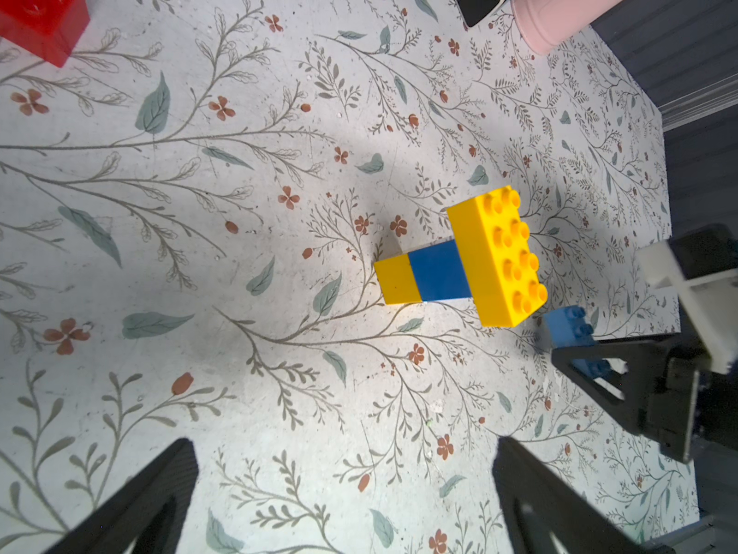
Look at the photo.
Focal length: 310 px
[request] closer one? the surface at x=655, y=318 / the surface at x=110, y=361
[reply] The surface at x=110, y=361 is nearer the lens.
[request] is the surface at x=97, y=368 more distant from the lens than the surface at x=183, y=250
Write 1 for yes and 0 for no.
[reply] 0
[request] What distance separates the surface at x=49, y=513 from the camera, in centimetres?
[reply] Maybe 12 cm.
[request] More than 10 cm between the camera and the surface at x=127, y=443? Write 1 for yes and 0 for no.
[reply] 1
